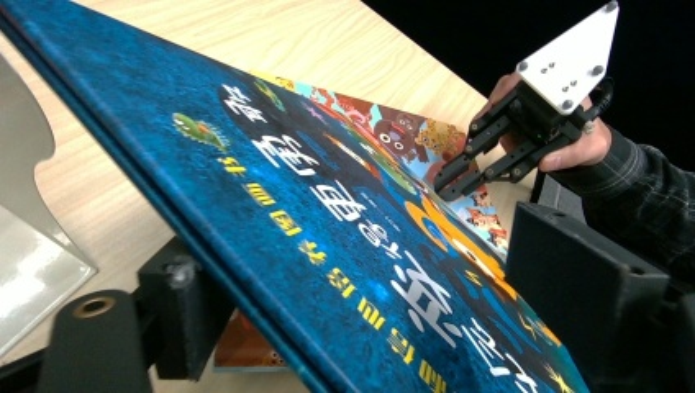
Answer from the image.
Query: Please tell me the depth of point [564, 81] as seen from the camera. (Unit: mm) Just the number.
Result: 261
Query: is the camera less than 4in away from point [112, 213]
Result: no
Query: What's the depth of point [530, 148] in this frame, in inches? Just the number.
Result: 12.3
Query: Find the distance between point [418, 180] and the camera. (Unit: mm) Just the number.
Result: 322
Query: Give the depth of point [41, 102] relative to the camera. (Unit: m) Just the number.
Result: 0.270
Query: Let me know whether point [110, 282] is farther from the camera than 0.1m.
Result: yes
